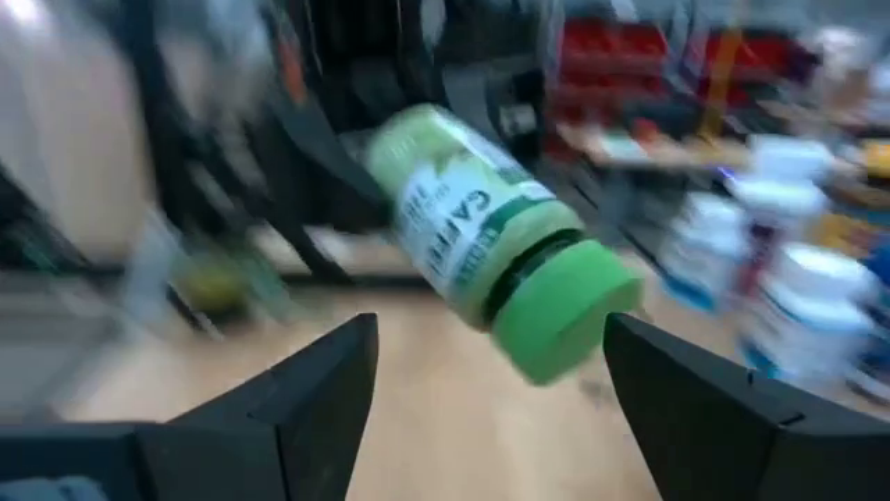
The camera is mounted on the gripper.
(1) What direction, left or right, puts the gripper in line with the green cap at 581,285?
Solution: right
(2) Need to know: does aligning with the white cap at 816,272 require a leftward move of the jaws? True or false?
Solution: False.
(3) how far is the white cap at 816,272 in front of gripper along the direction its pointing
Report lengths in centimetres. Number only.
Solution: 13.3
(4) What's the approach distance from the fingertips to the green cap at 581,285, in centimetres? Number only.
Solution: 1.0
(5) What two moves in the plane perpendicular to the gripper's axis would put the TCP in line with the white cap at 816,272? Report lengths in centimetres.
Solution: right by 19.5, then down by 4.1
